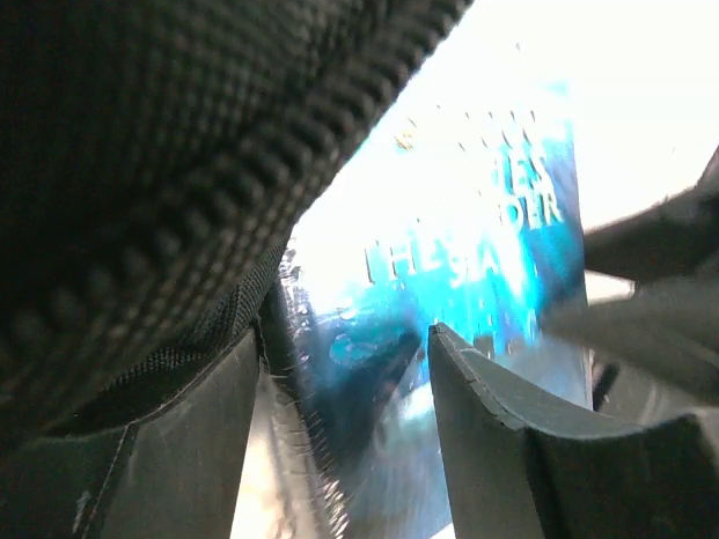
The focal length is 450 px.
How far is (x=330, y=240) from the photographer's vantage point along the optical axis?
0.445 feet

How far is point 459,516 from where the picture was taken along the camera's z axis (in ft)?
0.331

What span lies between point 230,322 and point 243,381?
0.018 metres

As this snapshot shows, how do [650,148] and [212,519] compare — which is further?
[650,148]

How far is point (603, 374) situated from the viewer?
0.286 m

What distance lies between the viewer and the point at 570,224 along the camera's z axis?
0.660ft

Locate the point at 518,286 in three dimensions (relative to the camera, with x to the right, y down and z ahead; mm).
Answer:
(65, 7, 184)

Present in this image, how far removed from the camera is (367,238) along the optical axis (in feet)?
0.467

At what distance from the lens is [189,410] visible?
0.086 metres

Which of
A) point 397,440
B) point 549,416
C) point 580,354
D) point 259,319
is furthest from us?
point 580,354

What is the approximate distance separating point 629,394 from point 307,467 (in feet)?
0.832

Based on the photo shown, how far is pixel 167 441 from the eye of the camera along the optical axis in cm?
7.6

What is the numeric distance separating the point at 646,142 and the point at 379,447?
0.271 m

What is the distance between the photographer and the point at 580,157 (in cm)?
25.3

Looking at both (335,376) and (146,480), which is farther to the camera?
(335,376)

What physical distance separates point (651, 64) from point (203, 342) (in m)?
0.325

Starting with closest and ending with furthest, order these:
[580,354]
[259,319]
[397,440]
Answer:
[259,319] < [397,440] < [580,354]

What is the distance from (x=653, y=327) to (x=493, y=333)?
0.189 feet

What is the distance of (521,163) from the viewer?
0.600 feet

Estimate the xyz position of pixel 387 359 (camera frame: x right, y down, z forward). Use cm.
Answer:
(0.9, 2.9, 14.8)

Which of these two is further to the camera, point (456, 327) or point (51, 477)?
point (456, 327)

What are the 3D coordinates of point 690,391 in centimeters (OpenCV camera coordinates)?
(13.3, 4.9, 17.8)

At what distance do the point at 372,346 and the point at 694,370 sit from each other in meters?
0.129
